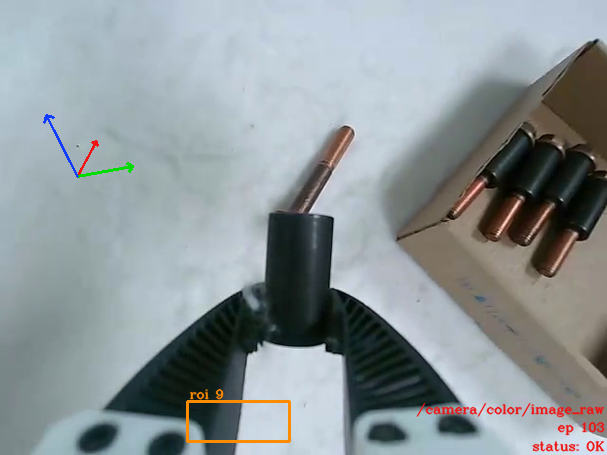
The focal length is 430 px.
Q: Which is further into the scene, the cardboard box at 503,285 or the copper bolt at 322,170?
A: The copper bolt.
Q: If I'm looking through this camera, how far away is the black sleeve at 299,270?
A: 12.1 cm.
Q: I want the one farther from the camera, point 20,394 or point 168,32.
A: Point 168,32.
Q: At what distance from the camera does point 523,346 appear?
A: 20.8 cm.
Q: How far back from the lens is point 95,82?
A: 22.2 cm.
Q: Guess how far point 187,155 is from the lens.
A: 22.2 cm.
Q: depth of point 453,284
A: 21.4 cm.
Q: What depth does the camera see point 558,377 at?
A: 20.6 cm.
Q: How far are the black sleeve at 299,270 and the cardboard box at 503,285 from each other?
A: 10.7 cm.
